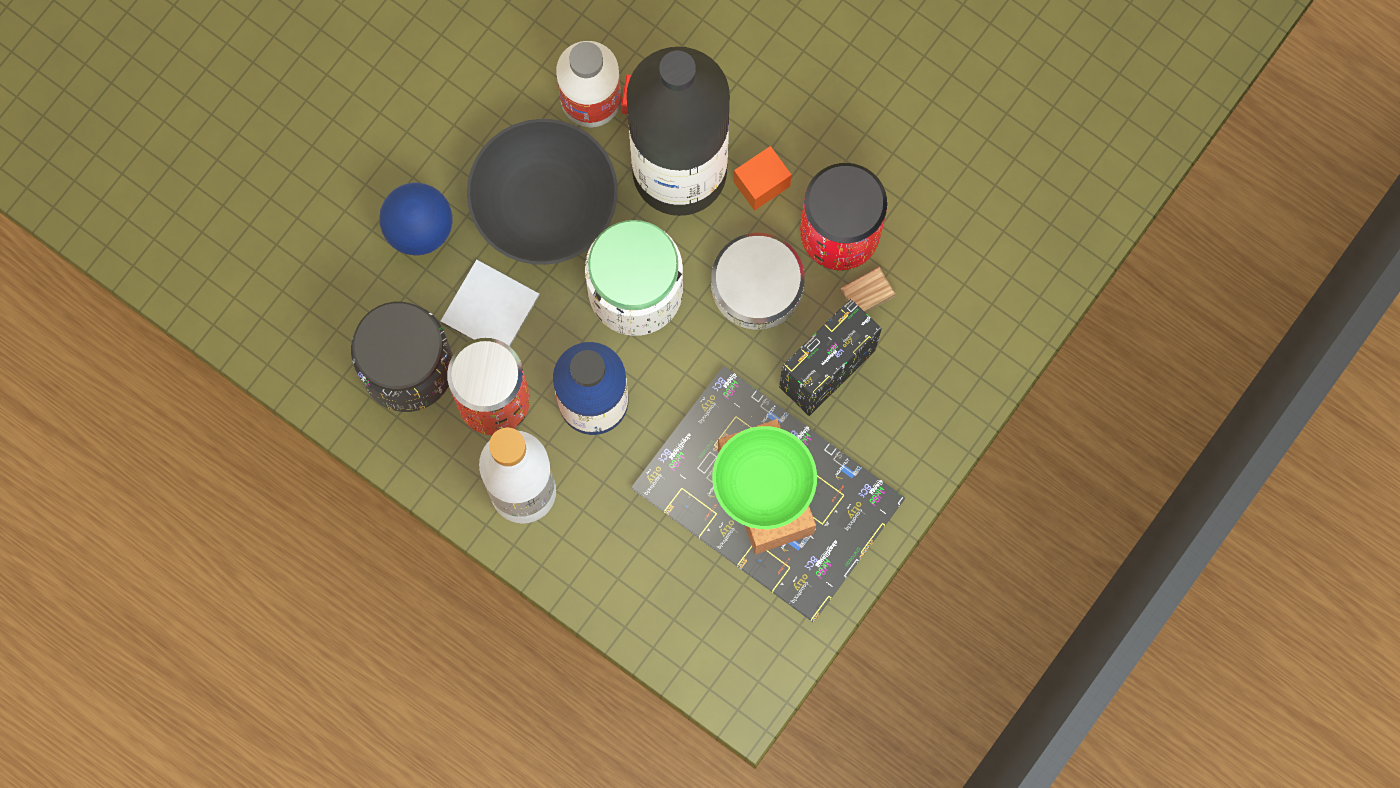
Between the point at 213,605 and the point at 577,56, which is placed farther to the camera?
the point at 213,605

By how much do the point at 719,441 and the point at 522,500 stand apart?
191mm

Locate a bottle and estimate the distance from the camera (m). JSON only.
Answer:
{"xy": [589, 83], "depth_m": 2.652}

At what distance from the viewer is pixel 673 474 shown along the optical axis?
267.4cm

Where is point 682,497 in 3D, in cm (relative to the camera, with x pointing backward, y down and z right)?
(-267.0, 9.3, -1.6)

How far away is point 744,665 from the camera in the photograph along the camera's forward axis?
8.702 ft

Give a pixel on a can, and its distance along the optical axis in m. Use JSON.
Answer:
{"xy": [757, 281], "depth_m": 2.685}

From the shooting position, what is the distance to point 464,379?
2579 millimetres

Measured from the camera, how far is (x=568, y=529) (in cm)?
267.6

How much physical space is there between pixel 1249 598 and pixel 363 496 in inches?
40.83

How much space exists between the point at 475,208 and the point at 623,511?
0.31 m

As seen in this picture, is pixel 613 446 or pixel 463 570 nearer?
pixel 613 446

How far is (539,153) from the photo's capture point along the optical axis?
2.74 meters

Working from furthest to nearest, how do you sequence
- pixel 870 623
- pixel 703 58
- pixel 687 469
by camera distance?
pixel 870 623 > pixel 687 469 > pixel 703 58

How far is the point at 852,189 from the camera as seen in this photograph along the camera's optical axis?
8.612 feet

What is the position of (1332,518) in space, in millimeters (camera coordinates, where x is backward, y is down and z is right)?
(-3448, 145, 738)

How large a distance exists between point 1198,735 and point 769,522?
0.99 metres

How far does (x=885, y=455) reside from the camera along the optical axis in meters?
2.69

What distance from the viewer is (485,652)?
11.210 feet
